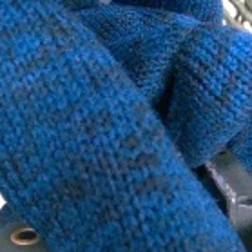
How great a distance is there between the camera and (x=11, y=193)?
69 millimetres

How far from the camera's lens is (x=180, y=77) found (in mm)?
80

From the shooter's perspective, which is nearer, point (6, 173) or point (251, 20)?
point (6, 173)

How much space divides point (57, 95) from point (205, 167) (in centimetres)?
3.8

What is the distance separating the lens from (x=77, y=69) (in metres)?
0.069

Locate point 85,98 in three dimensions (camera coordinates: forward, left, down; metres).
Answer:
(0.068, 0.007, -0.005)

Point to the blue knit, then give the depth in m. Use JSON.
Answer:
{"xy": [87, 140], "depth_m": 0.066}

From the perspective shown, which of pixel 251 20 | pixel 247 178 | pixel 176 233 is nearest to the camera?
pixel 176 233

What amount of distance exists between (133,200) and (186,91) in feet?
0.088

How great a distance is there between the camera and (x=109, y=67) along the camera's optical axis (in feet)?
0.233

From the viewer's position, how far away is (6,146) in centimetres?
6.7

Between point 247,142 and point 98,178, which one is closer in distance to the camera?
point 98,178

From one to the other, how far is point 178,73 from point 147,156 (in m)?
0.022

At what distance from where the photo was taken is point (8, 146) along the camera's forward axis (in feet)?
0.219

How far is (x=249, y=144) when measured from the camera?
0.313 feet

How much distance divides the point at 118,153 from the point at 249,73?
1.26 inches

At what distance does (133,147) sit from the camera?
66 mm

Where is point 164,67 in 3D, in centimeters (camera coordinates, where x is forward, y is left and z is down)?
(8.0, -0.7, -1.1)
